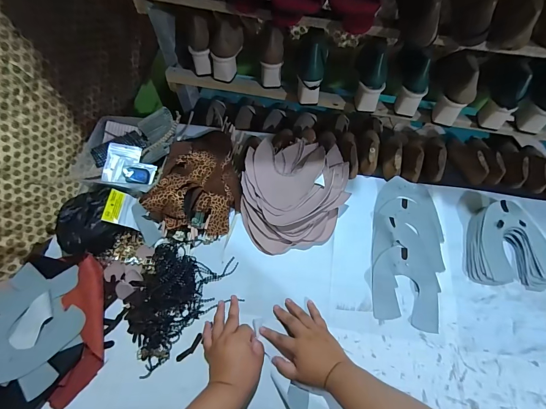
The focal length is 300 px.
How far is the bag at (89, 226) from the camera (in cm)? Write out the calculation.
Endpoints: (63, 251), (125, 227)
Real span ≈ 14.1 cm
Span in pixels = √((125 - 63)² + (251 - 227)²) = 66 px
Distance from the camera = focal length × real span / span in pixels = 300 × 14.1 / 66 = 64.1 cm
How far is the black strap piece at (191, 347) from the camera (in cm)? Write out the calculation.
Endpoints: (202, 334), (176, 361)
Real span ≈ 6.9 cm
Span in pixels = √((202 - 176)² + (361 - 334)²) = 37 px
Distance from the camera = focal length × real span / span in pixels = 300 × 6.9 / 37 = 55.9 cm
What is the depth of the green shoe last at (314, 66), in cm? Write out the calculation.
Endpoints: (317, 29), (303, 104)
Real span ≈ 16.7 cm
Span in pixels = √((317 - 303)² + (104 - 29)²) = 76 px
Distance from the camera = focal length × real span / span in pixels = 300 × 16.7 / 76 = 65.9 cm
